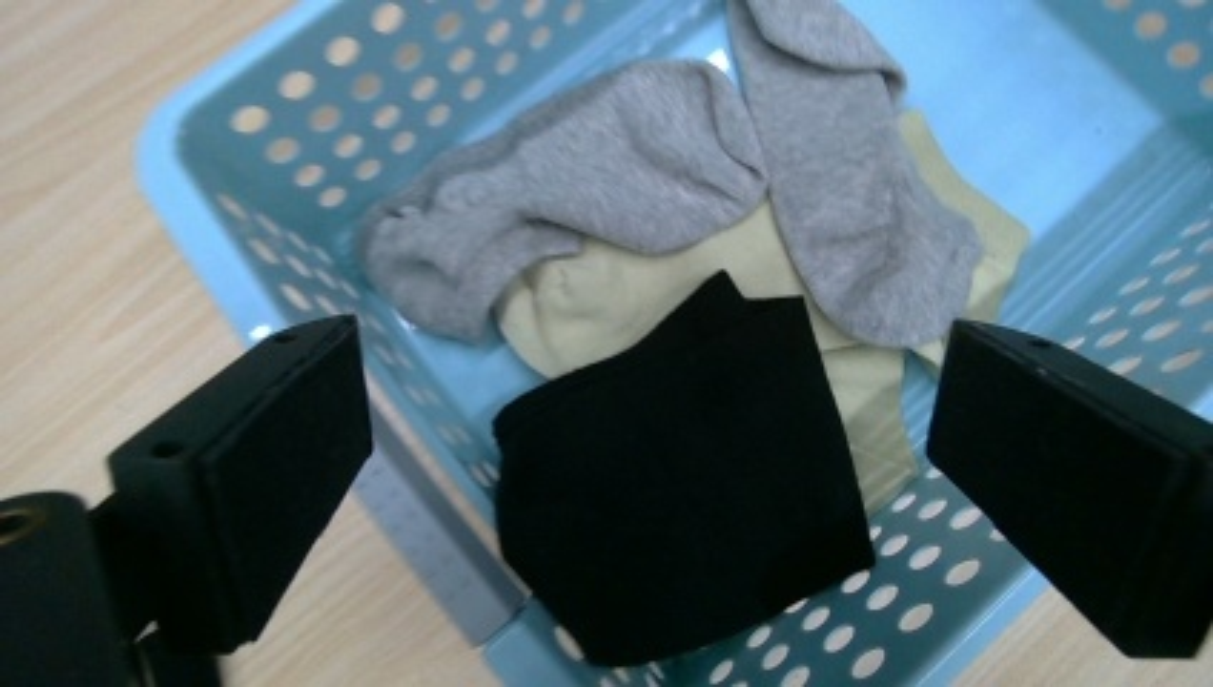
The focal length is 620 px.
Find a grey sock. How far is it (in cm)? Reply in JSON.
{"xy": [625, 164], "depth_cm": 22.2}
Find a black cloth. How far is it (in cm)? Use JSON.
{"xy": [679, 505], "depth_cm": 17.6}
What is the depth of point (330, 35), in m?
0.159
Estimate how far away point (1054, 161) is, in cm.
23.1
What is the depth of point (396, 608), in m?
0.208
